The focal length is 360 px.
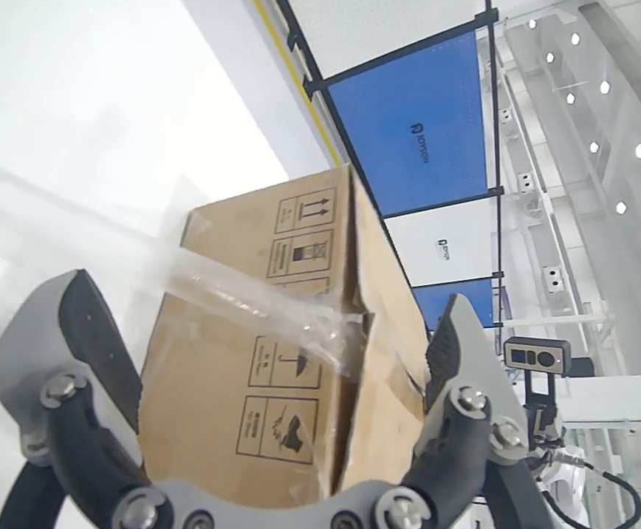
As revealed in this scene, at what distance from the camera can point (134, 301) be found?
0.861 feet

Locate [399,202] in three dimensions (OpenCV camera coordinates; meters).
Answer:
(0.724, -0.565, 3.410)

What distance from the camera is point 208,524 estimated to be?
5.6 centimetres

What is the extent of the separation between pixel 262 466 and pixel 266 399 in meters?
0.037

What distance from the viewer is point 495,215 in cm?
349.5

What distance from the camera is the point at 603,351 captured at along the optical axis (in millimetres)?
5444

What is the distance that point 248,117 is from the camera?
469 millimetres

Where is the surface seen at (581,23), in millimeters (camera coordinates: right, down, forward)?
(3865, -3569, 5487)

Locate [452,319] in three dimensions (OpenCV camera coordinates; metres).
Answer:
(0.039, 0.017, 0.111)

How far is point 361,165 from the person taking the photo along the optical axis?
10.067 feet

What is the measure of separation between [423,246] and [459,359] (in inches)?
154.19

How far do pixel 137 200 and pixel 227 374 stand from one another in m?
0.167

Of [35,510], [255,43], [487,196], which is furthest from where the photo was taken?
[487,196]

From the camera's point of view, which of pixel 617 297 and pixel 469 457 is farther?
pixel 617 297

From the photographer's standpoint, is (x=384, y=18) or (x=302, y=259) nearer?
(x=302, y=259)

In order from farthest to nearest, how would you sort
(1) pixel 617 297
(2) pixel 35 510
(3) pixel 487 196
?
(1) pixel 617 297 > (3) pixel 487 196 > (2) pixel 35 510

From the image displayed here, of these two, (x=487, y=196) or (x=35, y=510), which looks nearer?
(x=35, y=510)

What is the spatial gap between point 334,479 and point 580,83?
24.642ft

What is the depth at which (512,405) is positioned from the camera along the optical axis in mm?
91

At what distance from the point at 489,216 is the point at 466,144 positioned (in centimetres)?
86.5

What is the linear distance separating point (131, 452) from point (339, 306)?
157 mm

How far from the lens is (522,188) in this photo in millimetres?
5867

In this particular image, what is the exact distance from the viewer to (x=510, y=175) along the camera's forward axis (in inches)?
231.24
